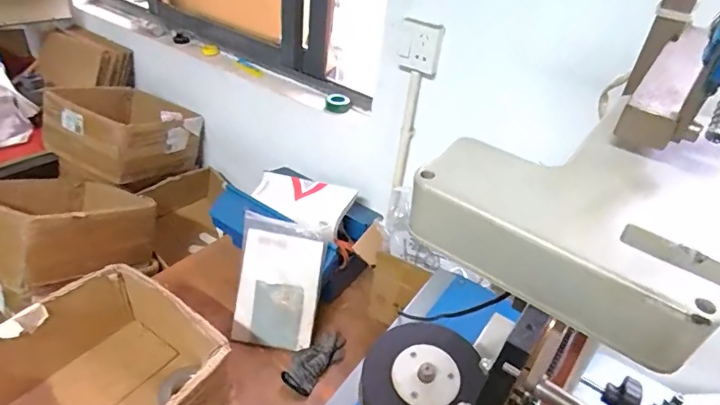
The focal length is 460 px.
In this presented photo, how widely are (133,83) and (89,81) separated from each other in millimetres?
255

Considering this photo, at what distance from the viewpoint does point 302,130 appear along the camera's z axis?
4.863 feet

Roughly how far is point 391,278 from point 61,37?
1568 millimetres

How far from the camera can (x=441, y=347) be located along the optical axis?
1.654 ft

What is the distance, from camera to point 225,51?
55.90 inches

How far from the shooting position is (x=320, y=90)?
1.287 meters

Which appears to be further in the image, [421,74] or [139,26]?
[139,26]

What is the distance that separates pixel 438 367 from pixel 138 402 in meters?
0.664

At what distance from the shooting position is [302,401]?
91.3cm

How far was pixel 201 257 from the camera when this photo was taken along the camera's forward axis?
1.177 metres

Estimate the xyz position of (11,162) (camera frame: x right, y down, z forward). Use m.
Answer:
(-1.088, -0.125, 1.420)

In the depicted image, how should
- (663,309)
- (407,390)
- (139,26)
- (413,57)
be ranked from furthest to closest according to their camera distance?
1. (139,26)
2. (413,57)
3. (407,390)
4. (663,309)

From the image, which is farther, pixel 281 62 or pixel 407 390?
pixel 281 62

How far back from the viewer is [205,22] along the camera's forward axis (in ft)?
4.562

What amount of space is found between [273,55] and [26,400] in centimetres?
101.5

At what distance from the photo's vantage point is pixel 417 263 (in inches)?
38.79

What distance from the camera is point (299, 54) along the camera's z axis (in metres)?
1.279

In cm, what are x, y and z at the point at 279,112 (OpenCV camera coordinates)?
(-26.1, -29.1, 147.5)

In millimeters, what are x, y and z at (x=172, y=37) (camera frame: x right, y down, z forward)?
(-603, -532, 1462)

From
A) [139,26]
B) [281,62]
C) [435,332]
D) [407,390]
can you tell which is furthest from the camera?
[139,26]

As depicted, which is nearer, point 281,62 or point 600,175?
point 600,175

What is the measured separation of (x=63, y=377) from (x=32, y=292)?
0.641 feet

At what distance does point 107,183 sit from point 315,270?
2.331 feet
